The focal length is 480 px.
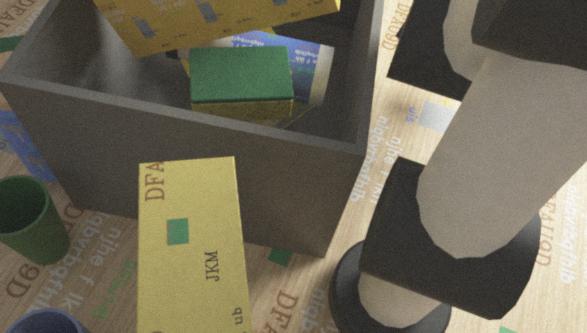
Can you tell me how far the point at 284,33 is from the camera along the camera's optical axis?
74.4 cm

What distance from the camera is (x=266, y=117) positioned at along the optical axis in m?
0.458

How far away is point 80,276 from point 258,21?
1.091 ft

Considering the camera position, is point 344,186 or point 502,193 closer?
point 502,193

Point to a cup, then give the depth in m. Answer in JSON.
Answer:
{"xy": [24, 210], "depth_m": 0.503}

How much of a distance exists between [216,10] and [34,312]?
12.14 inches

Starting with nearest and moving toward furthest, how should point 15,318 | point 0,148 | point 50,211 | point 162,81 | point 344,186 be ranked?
point 344,186
point 50,211
point 15,318
point 0,148
point 162,81

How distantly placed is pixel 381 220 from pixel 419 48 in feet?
0.424

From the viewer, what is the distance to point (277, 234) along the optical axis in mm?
524

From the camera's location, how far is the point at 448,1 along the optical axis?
33.9cm

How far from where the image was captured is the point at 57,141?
17.30 inches

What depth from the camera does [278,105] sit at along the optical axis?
442 millimetres

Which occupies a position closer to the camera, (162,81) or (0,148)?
(0,148)

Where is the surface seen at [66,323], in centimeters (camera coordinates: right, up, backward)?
(-21.3, -14.7, -44.7)

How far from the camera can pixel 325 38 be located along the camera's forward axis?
747mm

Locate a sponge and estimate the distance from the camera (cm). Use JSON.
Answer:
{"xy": [241, 82], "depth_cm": 43.3}

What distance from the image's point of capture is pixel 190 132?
0.387 metres

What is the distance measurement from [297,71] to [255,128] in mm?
138

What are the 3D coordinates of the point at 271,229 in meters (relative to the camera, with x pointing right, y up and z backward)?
(-0.024, -0.068, -0.515)
